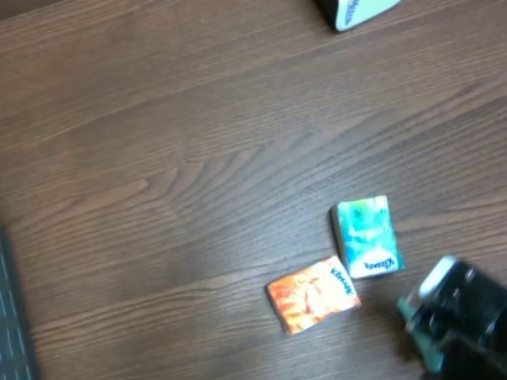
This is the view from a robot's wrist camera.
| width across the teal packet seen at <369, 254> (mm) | 51 |
